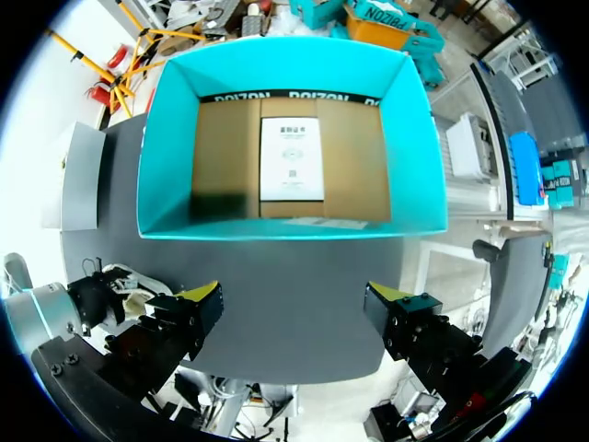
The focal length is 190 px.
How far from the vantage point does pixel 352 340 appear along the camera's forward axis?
356mm

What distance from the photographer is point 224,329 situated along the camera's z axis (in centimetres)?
34.8

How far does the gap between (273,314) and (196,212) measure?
0.820ft

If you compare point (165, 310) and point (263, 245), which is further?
point (263, 245)

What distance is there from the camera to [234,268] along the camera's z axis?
34.8cm

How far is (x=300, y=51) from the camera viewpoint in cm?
21.7

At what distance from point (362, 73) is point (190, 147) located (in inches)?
13.62

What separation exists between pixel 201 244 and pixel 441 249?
1.27m

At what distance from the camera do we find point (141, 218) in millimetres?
193

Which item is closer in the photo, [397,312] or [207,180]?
[397,312]

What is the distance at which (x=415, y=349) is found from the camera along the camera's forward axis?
5.2 centimetres

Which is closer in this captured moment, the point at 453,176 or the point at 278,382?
the point at 278,382

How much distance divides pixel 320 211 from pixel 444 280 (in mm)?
1228

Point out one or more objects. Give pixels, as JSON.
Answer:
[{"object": "shoebox", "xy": [290, 230]}]

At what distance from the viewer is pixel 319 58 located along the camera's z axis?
0.23m

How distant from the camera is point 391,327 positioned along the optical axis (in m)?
0.07

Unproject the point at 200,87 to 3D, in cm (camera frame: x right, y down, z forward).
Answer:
(-18.4, -25.3, 27.9)

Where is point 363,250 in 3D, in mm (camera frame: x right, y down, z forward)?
(130, 61, 352)
